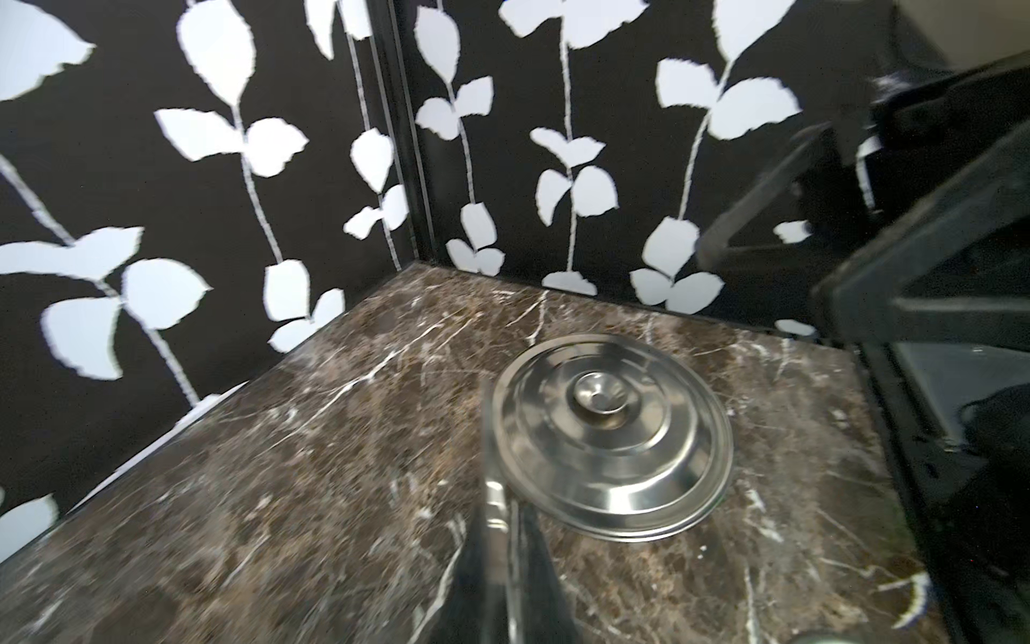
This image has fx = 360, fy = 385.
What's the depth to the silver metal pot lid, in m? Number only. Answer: 0.368
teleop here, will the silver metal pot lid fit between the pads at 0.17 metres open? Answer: No.
